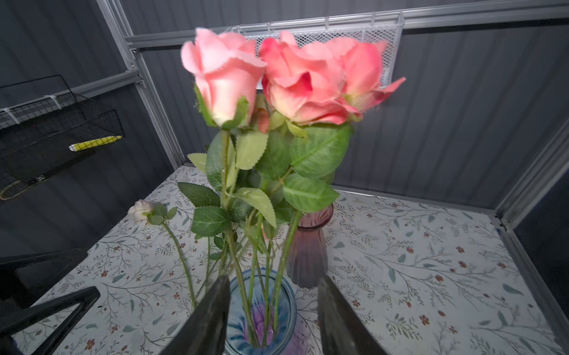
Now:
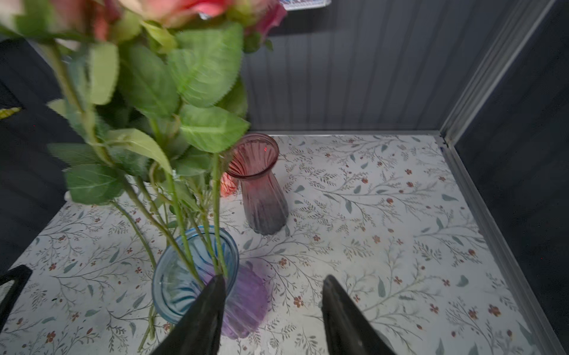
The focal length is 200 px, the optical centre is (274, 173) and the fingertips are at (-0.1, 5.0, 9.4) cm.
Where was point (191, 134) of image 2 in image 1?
[292, 195]
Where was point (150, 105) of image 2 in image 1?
[267, 169]
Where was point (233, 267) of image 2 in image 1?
[288, 320]
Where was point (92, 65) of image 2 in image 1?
[244, 143]
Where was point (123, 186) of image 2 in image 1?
[228, 226]
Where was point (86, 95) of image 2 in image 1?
[233, 161]
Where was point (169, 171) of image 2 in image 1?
[274, 225]
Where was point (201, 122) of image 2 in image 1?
[303, 188]
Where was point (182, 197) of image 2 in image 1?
[260, 240]
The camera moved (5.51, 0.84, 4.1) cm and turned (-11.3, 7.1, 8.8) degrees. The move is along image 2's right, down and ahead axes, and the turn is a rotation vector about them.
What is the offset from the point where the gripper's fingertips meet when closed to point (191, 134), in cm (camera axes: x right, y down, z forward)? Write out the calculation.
Same point in image 1: (292, 195)
Lens distortion: small
Without the rotation = (292, 195) rotated by (11.3, -7.1, -8.8) degrees = (267, 154)
Shift in x = 267 - 191 = 76 px
Pixels from centre = 267 - 274 = -7 px
Depth = (focal length * move right - pixels from centre * move ahead) / shift = (200 * 5.51 - (-7) * 4.1) / 76 = (1102 - (-28.7)) / 76 = 1130.7 / 76 = 14.9 cm
Right of the camera: about -6.1 cm
Down from the camera: about -2.7 cm
Offset = (right, down, depth) - fingertips = (-6.1, -2.7, 14.9) - (-0.1, 5.0, 9.4) = (-6.0, -7.7, 5.5) cm
Would the fingertips close on that exact spot? no
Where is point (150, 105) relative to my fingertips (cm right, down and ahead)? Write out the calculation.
Same point in image 1: (267, 169)
Lens distortion: small
Without the rotation = (267, 169) rotated by (11.3, -7.1, -8.8) degrees = (238, 132)
Shift in x = 238 - 150 = 88 px
Pixels from centre = 238 - 274 = -36 px
Depth = (focal length * move right - pixels from centre * move ahead) / shift = (200 * 5.51 - (-36) * 4.1) / 88 = (1102 - (-147.6)) / 88 = 1249.6 / 88 = 14.2 cm
Right of the camera: about -8.8 cm
Down from the camera: about -4.5 cm
Offset = (right, down, depth) - fingertips = (-8.8, -4.5, 14.2) - (-0.1, 5.0, 9.4) = (-8.7, -9.5, 4.8) cm
Would the fingertips close on that exact spot? no
